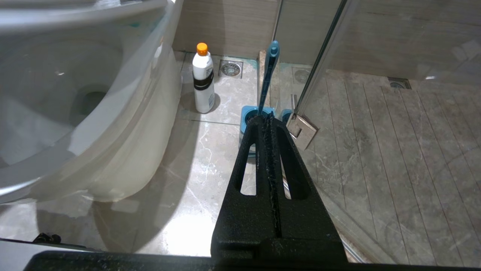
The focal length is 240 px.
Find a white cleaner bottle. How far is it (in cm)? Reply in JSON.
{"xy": [203, 66], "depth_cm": 73.4}
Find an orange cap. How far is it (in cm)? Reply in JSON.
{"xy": [201, 46], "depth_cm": 71.6}
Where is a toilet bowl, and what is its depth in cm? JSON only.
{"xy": [91, 76], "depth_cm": 63.6}
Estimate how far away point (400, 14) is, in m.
0.30
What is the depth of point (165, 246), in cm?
68.0
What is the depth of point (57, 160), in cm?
36.1
